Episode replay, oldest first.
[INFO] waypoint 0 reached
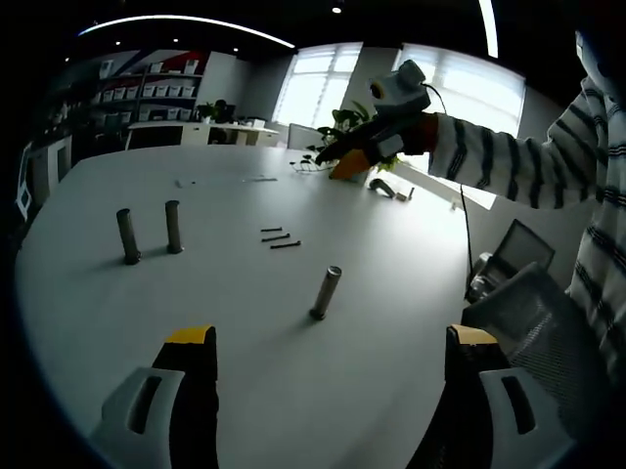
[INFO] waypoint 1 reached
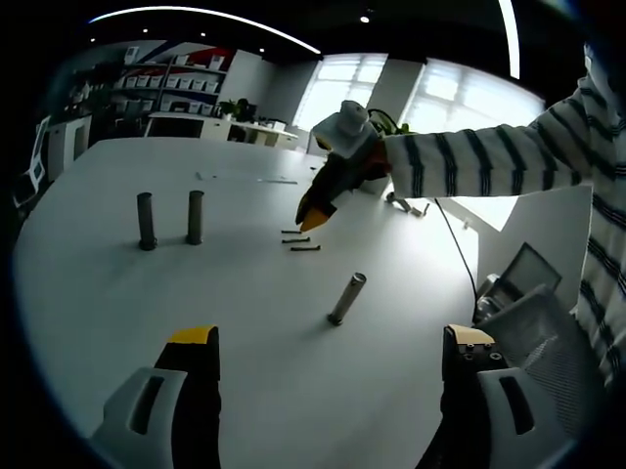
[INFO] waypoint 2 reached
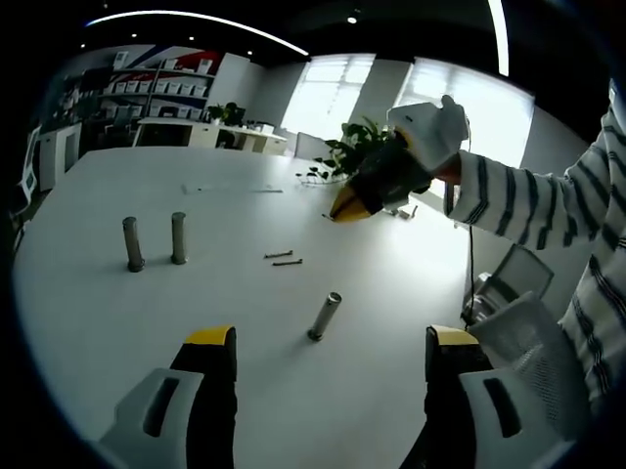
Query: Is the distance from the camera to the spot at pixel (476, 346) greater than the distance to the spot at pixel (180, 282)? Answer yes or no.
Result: No.
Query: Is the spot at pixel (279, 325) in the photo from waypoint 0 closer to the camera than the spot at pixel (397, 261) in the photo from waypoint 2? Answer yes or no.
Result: Yes.
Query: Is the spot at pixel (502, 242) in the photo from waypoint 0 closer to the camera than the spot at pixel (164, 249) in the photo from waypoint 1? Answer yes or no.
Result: No.
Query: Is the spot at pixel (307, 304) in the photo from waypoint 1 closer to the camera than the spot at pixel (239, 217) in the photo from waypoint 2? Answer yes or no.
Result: Yes.
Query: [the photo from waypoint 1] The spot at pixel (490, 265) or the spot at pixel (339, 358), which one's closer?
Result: The spot at pixel (339, 358).
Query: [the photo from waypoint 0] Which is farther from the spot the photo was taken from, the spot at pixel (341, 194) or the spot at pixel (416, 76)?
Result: The spot at pixel (341, 194).
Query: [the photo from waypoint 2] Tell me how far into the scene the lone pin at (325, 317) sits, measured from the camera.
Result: Approximately 194 millimeters.
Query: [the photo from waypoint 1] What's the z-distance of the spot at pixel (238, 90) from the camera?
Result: Approximately 3827 millimeters.
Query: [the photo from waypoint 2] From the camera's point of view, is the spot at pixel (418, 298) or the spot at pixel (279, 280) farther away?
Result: The spot at pixel (418, 298).
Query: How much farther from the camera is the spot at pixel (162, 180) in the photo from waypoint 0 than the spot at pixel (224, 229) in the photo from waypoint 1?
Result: 96 millimeters.
